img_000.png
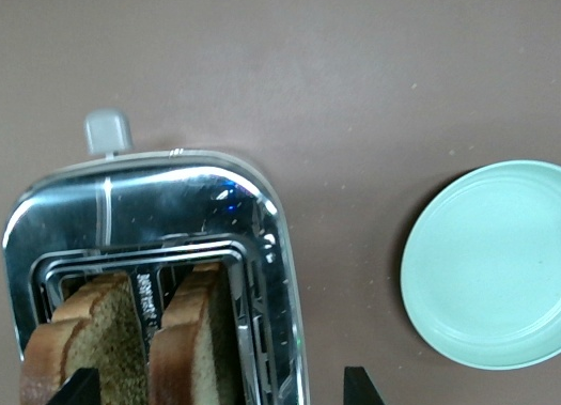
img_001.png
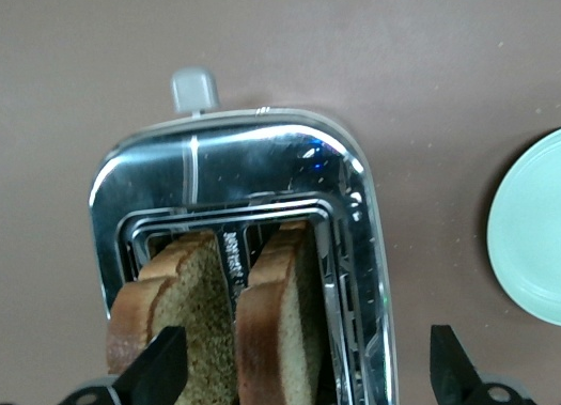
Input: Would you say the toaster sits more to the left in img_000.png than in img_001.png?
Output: yes
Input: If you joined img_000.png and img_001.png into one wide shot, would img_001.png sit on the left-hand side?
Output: yes
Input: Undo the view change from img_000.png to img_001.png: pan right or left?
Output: right
